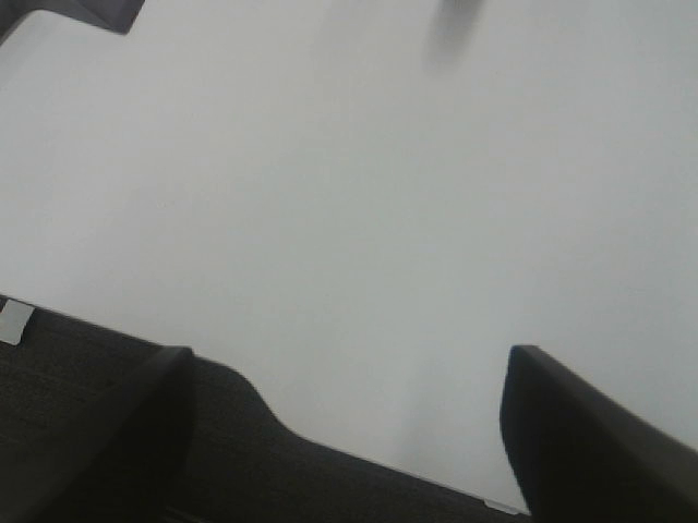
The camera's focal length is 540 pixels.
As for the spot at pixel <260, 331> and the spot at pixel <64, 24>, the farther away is the spot at pixel <64, 24>.
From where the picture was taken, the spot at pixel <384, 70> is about 15.7 inches away.
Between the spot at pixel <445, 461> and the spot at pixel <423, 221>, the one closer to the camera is the spot at pixel <445, 461>.
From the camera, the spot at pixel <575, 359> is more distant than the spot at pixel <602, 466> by 9.4 inches.
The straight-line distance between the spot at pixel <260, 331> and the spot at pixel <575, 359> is 7.3 inches.
